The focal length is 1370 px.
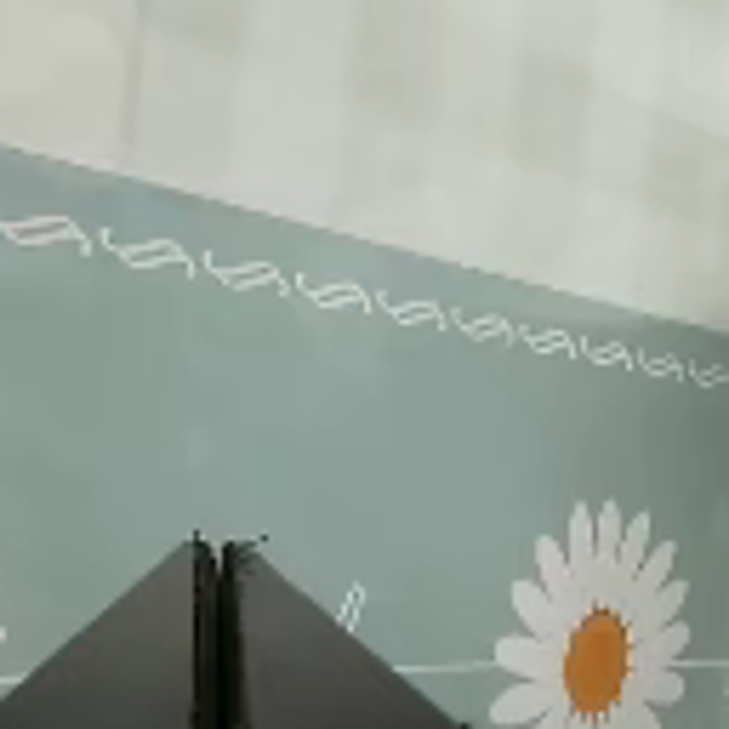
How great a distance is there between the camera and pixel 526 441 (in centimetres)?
47.5

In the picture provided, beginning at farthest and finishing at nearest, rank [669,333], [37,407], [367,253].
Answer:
[669,333] > [367,253] > [37,407]

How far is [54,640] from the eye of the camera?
34.2 cm

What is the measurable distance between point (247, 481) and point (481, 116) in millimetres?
150

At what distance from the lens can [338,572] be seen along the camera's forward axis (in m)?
0.41

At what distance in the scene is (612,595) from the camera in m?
0.51

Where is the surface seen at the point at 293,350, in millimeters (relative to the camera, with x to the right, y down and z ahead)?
(-21, -4, 399)

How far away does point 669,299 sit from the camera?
1.748 ft

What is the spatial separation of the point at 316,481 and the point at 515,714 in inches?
5.02

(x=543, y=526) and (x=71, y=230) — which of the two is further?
(x=543, y=526)

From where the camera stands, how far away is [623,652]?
0.52m

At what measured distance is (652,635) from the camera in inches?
20.92

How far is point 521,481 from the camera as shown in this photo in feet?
1.55

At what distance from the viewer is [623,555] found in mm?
517

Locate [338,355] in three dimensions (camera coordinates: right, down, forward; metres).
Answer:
(-0.008, -0.003, 0.412)

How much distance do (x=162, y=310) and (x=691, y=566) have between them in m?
0.28

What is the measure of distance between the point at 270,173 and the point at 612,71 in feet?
0.55

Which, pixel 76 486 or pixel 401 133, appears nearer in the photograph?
pixel 76 486

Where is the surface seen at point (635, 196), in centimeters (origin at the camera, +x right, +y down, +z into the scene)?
(9.9, -6.2, 51.5)

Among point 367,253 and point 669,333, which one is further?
point 669,333

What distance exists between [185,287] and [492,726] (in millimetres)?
195

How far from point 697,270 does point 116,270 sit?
0.27 metres

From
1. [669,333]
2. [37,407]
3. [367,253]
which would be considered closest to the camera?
[37,407]
